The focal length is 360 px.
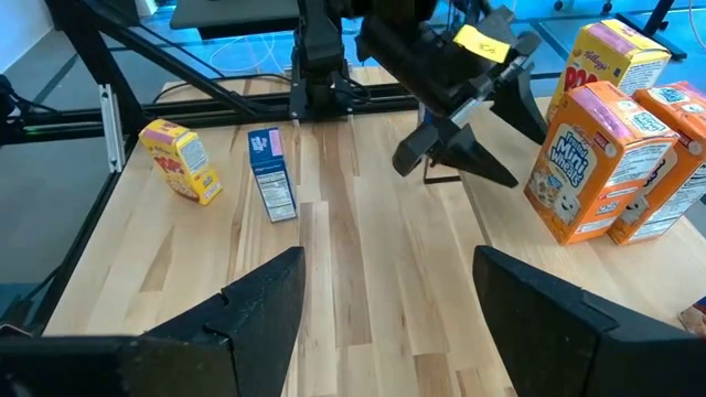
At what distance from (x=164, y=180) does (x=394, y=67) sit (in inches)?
18.32

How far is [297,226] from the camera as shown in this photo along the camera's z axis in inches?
21.16

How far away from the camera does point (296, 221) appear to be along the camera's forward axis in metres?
0.544

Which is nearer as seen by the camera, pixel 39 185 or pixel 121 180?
pixel 121 180

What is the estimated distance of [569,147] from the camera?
11.37 inches

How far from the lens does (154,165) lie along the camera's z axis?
633 millimetres

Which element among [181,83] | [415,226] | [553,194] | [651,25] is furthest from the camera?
[651,25]

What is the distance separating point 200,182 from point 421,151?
0.382 m

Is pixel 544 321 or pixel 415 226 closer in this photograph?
pixel 544 321

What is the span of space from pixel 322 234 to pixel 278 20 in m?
0.668

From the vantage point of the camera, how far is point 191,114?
716 mm

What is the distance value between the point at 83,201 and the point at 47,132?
20.9 cm

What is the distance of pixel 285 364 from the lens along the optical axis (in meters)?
0.088

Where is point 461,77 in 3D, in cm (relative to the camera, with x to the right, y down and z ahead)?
(8.8, -10.4, 30.6)

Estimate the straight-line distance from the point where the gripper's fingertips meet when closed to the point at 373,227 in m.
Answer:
0.423

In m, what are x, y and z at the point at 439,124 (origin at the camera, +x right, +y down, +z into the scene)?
(0.069, -0.064, 0.307)

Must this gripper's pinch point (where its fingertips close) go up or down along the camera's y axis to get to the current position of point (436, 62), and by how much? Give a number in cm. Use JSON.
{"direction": "up", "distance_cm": 13.8}

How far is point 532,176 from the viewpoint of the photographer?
349mm

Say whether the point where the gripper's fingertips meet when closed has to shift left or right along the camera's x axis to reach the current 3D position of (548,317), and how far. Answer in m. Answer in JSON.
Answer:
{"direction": "right", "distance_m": 0.027}

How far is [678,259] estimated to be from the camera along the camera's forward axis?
0.313 meters

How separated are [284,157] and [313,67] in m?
0.229

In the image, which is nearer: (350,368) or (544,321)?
(544,321)

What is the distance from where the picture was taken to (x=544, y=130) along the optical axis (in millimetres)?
336

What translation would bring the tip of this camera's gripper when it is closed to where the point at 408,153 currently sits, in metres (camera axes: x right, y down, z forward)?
(0.031, -0.056, 0.193)

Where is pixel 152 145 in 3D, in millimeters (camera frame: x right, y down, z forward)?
(-292, -76, 501)

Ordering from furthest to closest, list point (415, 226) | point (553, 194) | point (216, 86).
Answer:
point (216, 86) → point (415, 226) → point (553, 194)

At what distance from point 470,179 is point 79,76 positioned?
3.210 m
